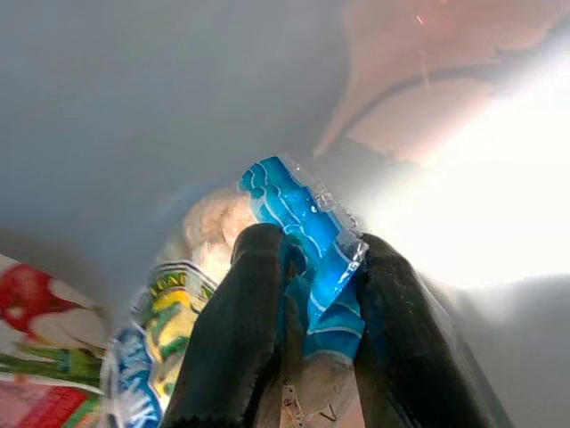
distance from camera to the blue snack bag at pixel [307, 240]?
(1) 16.3 cm
(2) 8.2 cm
Answer: (2)
depth from camera for the point at [382, 112]
(1) 176.5 cm
(2) 37.6 cm
(3) 17.4 cm
(4) 81.5 cm
Answer: (3)
Depth reading at the point at [291, 168]?
(1) 10.5 cm
(2) 3.7 cm
(3) 5.2 cm
(4) 7.4 cm
Answer: (1)
